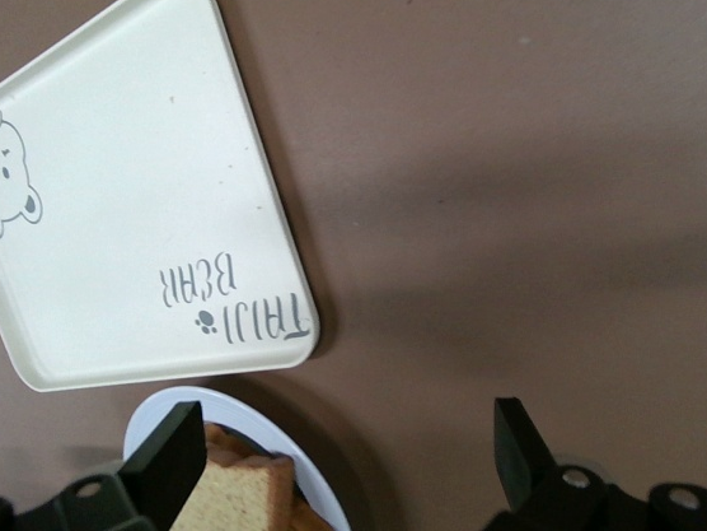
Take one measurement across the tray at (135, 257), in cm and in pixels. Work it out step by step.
True span ≈ 26.9 cm
Opposite edges: (64, 40), (173, 378)
Span in pixels = √((173 - 64)² + (378 - 40)²) = 355 px
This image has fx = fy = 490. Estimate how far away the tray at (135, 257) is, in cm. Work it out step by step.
Depth = focal length · true span / span in pixels = 490 · 26.9 / 355 = 37.1 cm
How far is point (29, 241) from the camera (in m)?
0.446
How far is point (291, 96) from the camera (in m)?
0.296
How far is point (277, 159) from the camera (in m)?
0.311
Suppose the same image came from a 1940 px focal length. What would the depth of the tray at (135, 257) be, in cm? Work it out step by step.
Depth = focal length · true span / span in pixels = 1940 · 26.9 / 355 = 147.0 cm
